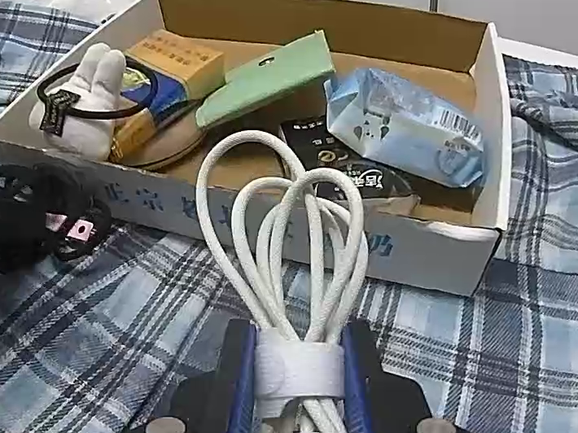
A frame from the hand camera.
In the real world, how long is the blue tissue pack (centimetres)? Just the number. 7.2
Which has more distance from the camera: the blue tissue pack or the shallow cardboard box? blue tissue pack
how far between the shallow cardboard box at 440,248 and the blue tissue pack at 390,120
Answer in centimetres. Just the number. 6.5
